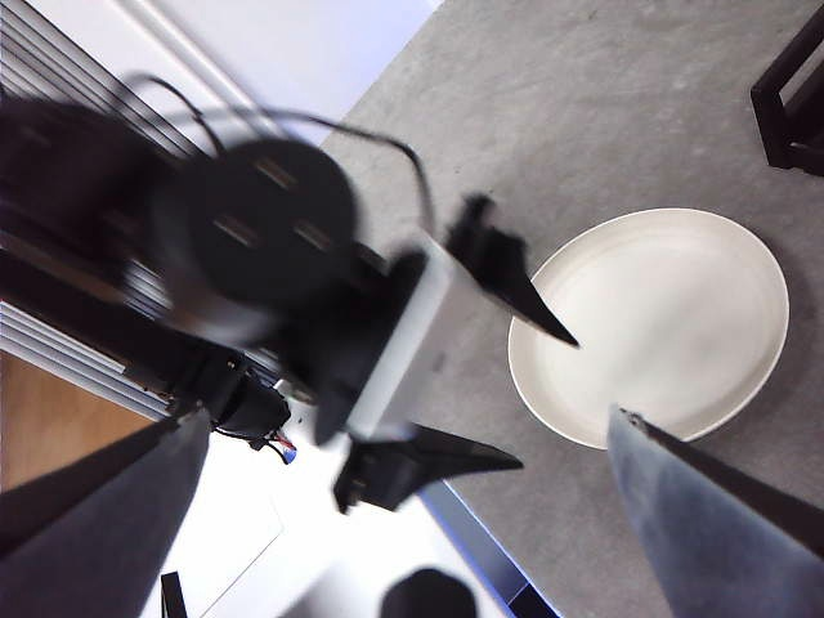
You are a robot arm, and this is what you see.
- How far forward, along the gripper's axis, is the plate near 652,322 from the tips of the jaws (inches)? Answer in a sentence.
- Moving straight along its axis, the tool tip reaches the level of the plate near 652,322 after 11.4in.
- left/right distance from the fingertips to the plate near 652,322
I need it in inches. Answer in a sentence.
- The arm's lateral step to align the jaws with the plate near 652,322 is 6.9in right.
